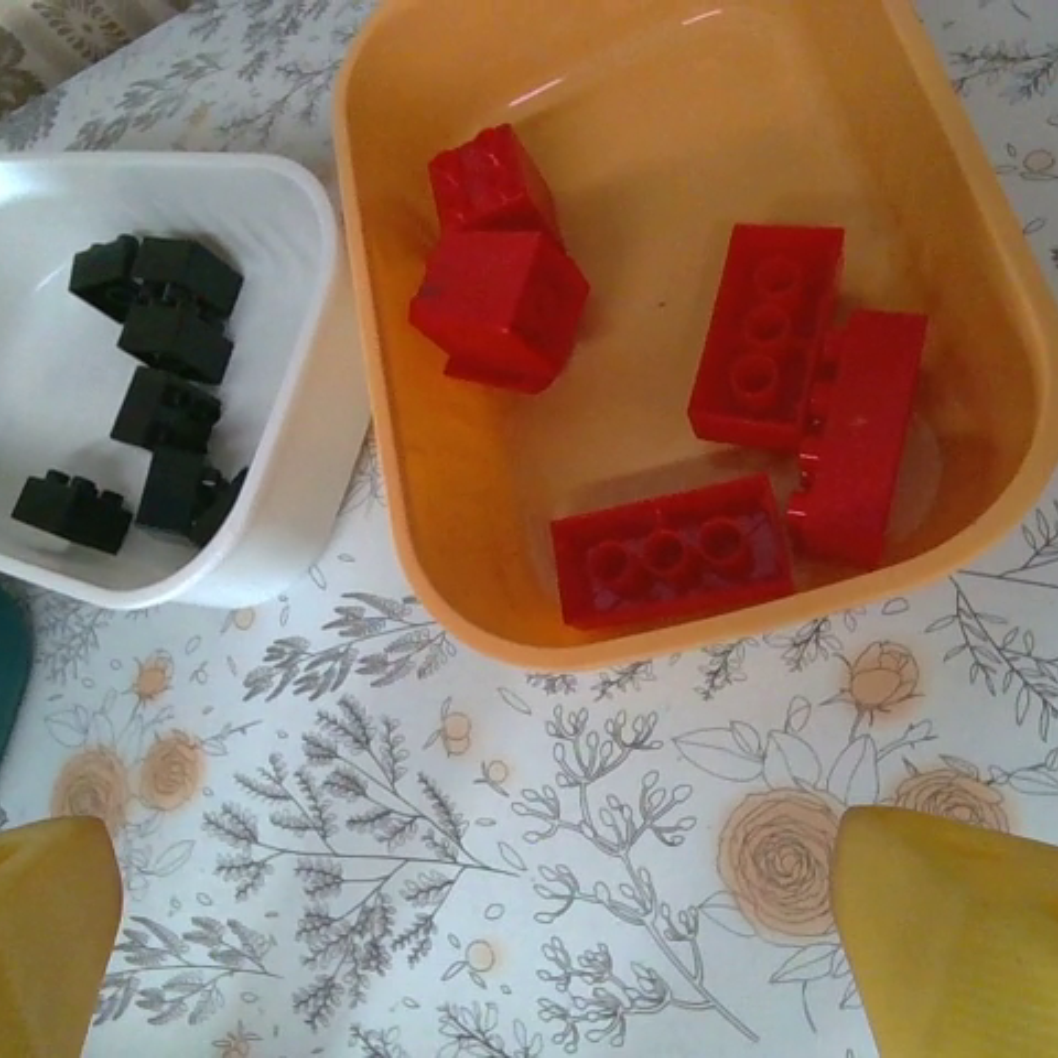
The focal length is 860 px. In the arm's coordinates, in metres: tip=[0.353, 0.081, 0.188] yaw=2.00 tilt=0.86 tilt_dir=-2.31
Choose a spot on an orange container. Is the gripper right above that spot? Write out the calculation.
Orange container: at (384, 397)
Spot straight below the gripper: (728, 833)
Offset right in the image ≈ -0.072 m
Offset up in the image ≈ 0.121 m
Image right, in the arm's axes = (cos(yaw), sin(yaw)) = (cos(2.00), sin(2.00)) = (-0.416, 0.909)
Image up, in the arm's axes = (-sin(yaw), cos(yaw)) = (-0.909, -0.416)
Move = offset right × image right + offset up × image up = -0.072 × (-0.416, 0.909) + 0.121 × (-0.909, -0.416) = (-0.080, -0.116) m
New position = tip + move = (0.353, 0.081) + (-0.080, -0.116) = (0.273, -0.035) m
Length of the move = √((-0.080)² + (-0.116)²) = 0.141 m
Lined up (within 0.02 m)? 0.141 ≥ 0.02, so no
